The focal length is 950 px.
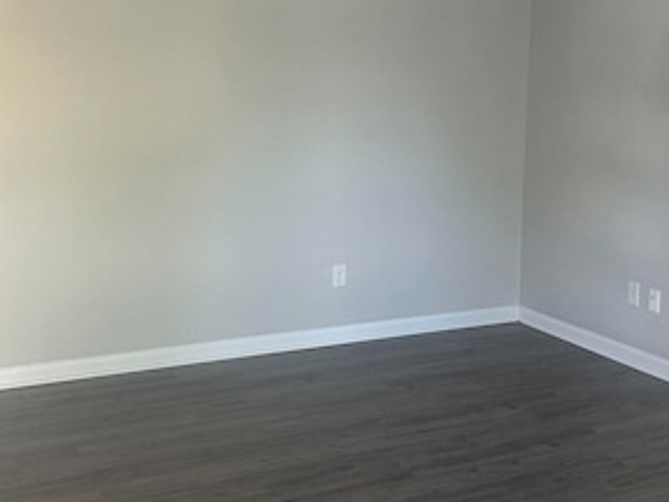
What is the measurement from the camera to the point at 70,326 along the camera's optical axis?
4.68m

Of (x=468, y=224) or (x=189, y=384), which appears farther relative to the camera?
(x=468, y=224)

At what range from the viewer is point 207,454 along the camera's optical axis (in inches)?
151

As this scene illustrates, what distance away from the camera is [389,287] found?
5.37 m

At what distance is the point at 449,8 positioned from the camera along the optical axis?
5197mm

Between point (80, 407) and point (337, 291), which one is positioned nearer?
point (80, 407)

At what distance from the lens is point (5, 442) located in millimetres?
3954

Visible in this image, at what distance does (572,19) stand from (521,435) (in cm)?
237

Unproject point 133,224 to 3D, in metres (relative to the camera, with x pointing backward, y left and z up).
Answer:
(-4.69, 0.96, 0.14)

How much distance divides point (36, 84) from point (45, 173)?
41cm

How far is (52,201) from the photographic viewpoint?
4534 mm

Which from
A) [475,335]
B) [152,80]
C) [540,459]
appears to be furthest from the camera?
[475,335]

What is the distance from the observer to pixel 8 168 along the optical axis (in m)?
4.43

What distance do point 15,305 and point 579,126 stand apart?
3.01 m

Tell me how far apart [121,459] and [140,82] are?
70.2 inches

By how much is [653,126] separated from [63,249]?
9.56ft

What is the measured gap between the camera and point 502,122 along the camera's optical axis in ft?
18.0

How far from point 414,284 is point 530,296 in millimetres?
745

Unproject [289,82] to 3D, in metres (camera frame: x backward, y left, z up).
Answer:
(-4.88, 0.23, 0.87)

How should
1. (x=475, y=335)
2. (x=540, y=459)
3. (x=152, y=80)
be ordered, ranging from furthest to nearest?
(x=475, y=335), (x=152, y=80), (x=540, y=459)

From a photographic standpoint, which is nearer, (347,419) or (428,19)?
(347,419)

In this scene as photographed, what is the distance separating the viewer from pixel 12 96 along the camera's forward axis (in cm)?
437

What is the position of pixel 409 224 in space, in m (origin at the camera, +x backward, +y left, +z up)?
(-5.33, -0.43, 0.15)
